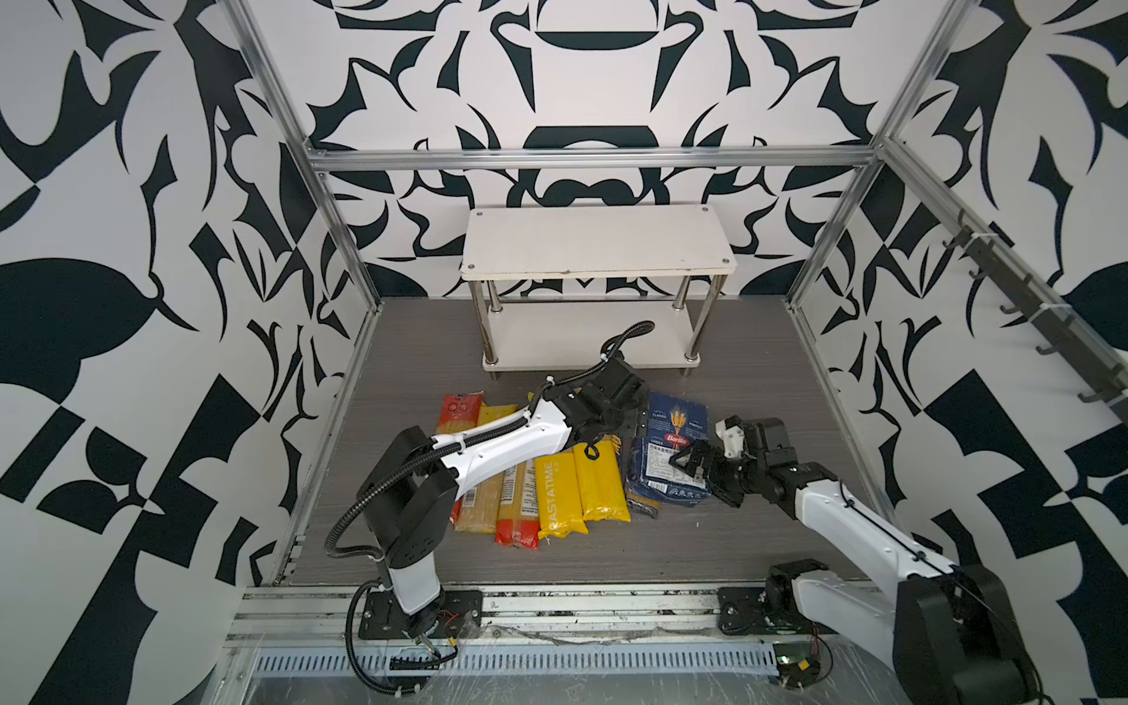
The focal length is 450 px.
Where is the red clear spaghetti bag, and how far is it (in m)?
(517, 525), 0.814 m
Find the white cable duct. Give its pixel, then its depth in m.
(633, 658), 0.715 m
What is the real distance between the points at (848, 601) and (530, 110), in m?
0.960
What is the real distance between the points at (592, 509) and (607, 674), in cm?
24.5
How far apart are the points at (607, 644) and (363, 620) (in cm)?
40.5
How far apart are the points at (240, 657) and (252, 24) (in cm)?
105.7
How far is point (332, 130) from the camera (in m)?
0.918
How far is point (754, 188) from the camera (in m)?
1.024
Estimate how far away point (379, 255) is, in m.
1.167
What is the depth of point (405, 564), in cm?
48.5
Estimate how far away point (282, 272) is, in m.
0.890
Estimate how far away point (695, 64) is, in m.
0.824
